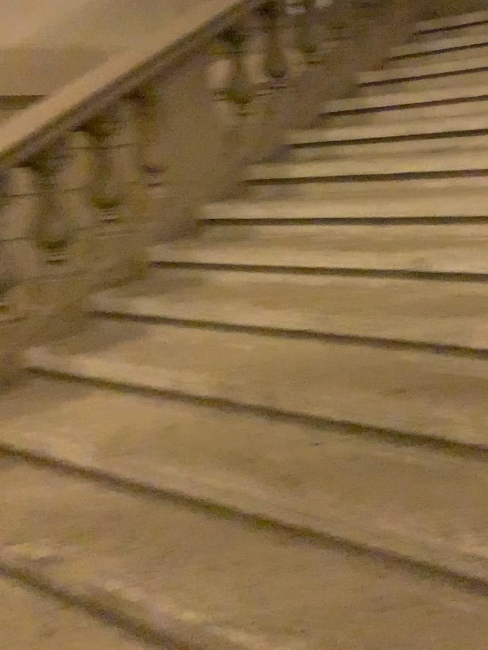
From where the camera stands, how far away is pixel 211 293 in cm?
340

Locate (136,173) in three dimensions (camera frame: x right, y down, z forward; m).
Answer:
(-0.49, -0.69, 4.04)

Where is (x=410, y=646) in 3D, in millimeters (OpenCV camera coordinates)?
(336, 642, 1823)

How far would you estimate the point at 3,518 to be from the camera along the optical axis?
2.68 m

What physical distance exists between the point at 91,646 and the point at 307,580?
1.79 feet

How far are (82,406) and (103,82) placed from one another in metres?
1.49

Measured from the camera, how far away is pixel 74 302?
3.71 meters

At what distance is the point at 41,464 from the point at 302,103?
8.48 feet

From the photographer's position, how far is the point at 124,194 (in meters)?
3.98

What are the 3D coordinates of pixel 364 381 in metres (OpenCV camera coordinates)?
(0.36, 0.16, 2.61)

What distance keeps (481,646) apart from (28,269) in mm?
2491

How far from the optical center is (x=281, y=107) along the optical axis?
4.66 meters

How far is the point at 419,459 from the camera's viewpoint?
7.47 feet

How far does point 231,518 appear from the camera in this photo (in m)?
2.35

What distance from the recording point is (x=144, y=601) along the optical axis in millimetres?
2128

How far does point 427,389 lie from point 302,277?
0.92m

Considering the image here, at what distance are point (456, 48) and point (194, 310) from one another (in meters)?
2.32

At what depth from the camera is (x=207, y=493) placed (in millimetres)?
2395
